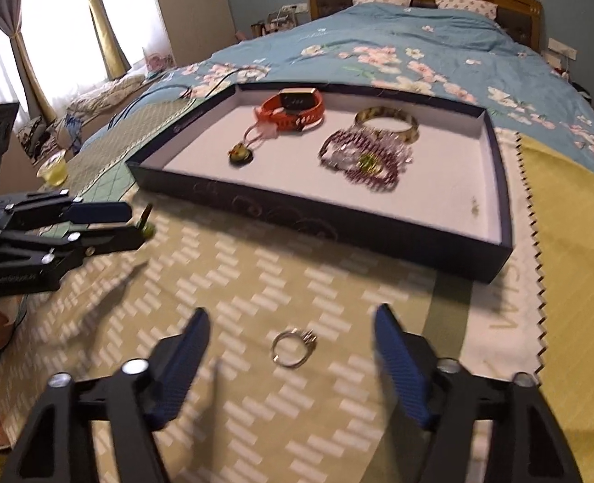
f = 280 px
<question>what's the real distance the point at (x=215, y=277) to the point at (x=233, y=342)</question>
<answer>4.4 centimetres</answer>
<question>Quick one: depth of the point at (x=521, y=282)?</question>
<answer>12.7 centimetres</answer>
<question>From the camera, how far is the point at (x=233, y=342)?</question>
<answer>13.4 centimetres</answer>
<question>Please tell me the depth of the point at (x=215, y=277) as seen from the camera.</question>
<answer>16.2 centimetres</answer>
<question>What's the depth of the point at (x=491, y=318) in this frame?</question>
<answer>11.8 centimetres</answer>
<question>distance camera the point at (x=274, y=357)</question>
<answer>12.6 centimetres</answer>
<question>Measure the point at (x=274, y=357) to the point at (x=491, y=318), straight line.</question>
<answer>11.4 centimetres</answer>
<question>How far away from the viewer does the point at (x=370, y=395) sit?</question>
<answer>10.7 centimetres</answer>
